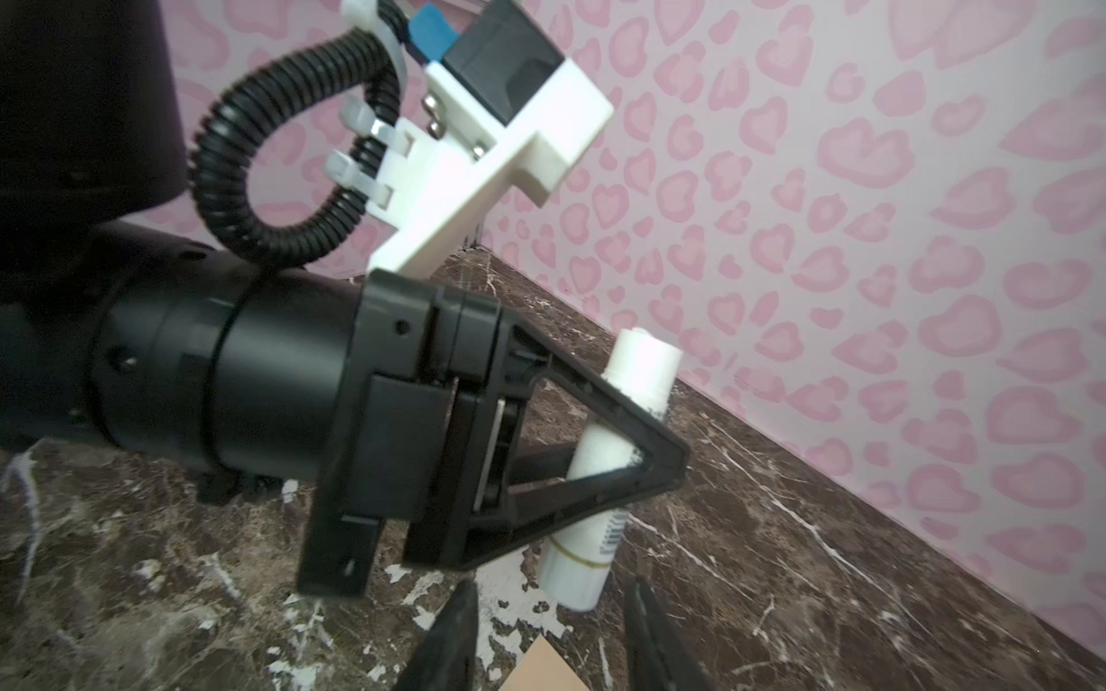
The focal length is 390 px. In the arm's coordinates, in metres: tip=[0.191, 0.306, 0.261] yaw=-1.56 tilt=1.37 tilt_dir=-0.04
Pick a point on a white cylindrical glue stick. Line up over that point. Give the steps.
White cylindrical glue stick: at (578, 550)
Going straight down, the gripper lands: below the picture
Gap right in the picture ≈ 0.018 m
Gap up in the picture ≈ 0.019 m
Picture right, in the arm's axes = (cos(yaw), sin(yaw)) = (cos(-1.56), sin(-1.56)) = (0.011, -1.000)
Picture up, in the arm's axes = (-sin(yaw), cos(yaw)) = (1.000, 0.011)
Move = gap right × picture right + gap up × picture up = 0.018 × (0.011, -1.000) + 0.019 × (1.000, 0.011) = (0.019, -0.018) m
New position = tip + move = (0.191, 0.306) + (0.019, -0.018) = (0.210, 0.288) m
Length of the move = √(0.019² + (-0.018)²) = 0.026 m
Lined up to begin with (within 0.02 m)? 0.026 ≥ 0.02, so no
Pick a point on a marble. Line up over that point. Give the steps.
Marble: at (147, 596)
Going straight down, the gripper lands: below the picture
Gap right in the picture ≈ -0.224 m
Gap up in the picture ≈ 0.069 m
Picture right, in the arm's axes = (cos(yaw), sin(yaw)) = (cos(-1.56), sin(-1.56)) = (0.011, -1.000)
Picture up, in the arm's axes = (-sin(yaw), cos(yaw)) = (1.000, 0.011)
Move = gap right × picture right + gap up × picture up = -0.224 × (0.011, -1.000) + 0.069 × (1.000, 0.011) = (0.067, 0.225) m
New position = tip + move = (0.191, 0.306) + (0.067, 0.225) = (0.258, 0.531) m
Length of the move = √(0.067² + 0.225²) = 0.235 m
Lined up to begin with (within 0.02 m)? 0.235 ≥ 0.02, so no
